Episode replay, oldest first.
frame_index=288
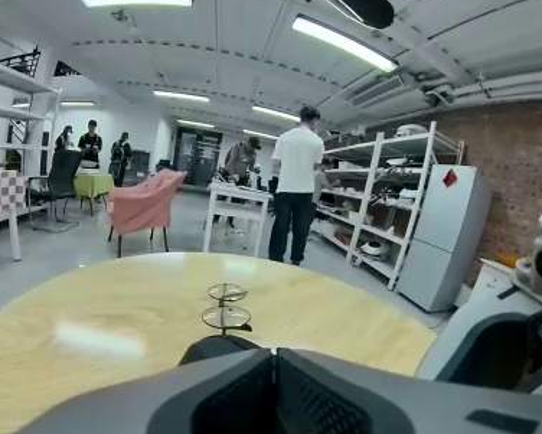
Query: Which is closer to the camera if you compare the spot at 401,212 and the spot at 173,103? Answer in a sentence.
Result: Between the spot at 401,212 and the spot at 173,103, the one more in the foreground is the spot at 401,212.
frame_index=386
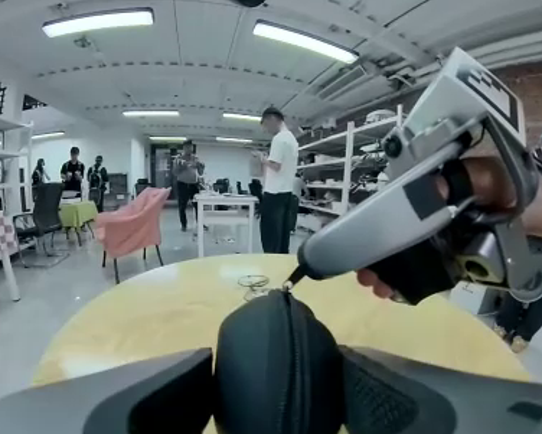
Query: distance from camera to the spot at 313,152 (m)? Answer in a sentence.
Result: The picture puts the spot at 313,152 at a depth of 4.95m.
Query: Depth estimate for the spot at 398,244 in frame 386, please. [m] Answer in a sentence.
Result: Measured from the camera, the spot at 398,244 in frame 386 is 0.10m away.
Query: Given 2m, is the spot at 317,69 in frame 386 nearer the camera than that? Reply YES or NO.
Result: NO
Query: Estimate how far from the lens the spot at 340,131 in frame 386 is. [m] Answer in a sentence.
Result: Measured from the camera, the spot at 340,131 in frame 386 is 3.69m away.
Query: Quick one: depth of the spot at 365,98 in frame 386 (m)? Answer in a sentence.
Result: The spot at 365,98 in frame 386 has a depth from the camera of 3.42m.
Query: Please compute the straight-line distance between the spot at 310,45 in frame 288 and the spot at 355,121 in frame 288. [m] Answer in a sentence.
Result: The Euclidean distance from the spot at 310,45 in frame 288 to the spot at 355,121 in frame 288 measures 2.44m.
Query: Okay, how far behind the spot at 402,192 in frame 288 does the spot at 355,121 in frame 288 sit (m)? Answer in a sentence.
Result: From the camera, the spot at 355,121 in frame 288 is more distant than the spot at 402,192 in frame 288 by 2.21m.
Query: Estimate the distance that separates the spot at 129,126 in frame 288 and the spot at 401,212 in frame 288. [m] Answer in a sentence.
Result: Going straight from the spot at 129,126 in frame 288 to the spot at 401,212 in frame 288 covers 6.58m.
